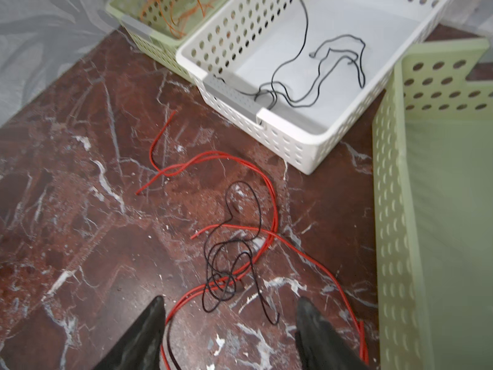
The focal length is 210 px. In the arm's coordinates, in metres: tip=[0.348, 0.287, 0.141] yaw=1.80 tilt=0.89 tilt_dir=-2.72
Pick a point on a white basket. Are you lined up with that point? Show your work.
White basket: pixel (250, 36)
Going straight down, the gripper lands at: (256, 291)
Gap right in the image: about 0.014 m (as if seen from straight overhead; perspective puts the point's pixel left of the landing spot)
Gap up in the image: about 0.333 m
Image right, in the arm's axes = (cos(yaw), sin(yaw)) = (cos(1.80), sin(1.80)) = (-0.227, 0.974)
Image up, in the arm's axes = (-sin(yaw), cos(yaw)) = (-0.974, -0.227)
Move = gap right * image right + gap up * image up = 0.014 * (-0.227, 0.974) + 0.333 * (-0.974, -0.227) = (-0.328, -0.062) m
New position = tip + move = (0.348, 0.287) + (-0.328, -0.062) = (0.020, 0.225) m
Distance to move = sqrt((-0.328)^2 + (-0.062)^2) = 0.334 m
Lined up (within 0.02 m)? 0.334 >= 0.02, so no
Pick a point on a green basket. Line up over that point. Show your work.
Green basket: pixel (452, 126)
Going straight down, the gripper lands at: (256, 291)
Gap right in the image: about 0.223 m
Gap up in the image: about 0.153 m
Image right, in the arm's axes = (cos(yaw), sin(yaw)) = (cos(1.80), sin(1.80)) = (-0.227, 0.974)
Image up, in the arm's axes = (-sin(yaw), cos(yaw)) = (-0.974, -0.227)
Move = gap right * image right + gap up * image up = 0.223 * (-0.227, 0.974) + 0.153 * (-0.974, -0.227) = (-0.200, 0.182) m
New position = tip + move = (0.348, 0.287) + (-0.200, 0.182) = (0.148, 0.469) m
Distance to move = sqrt((-0.200)^2 + 0.182^2) = 0.270 m
Lined up already (within 0.02 m)? 0.270 >= 0.02, so no
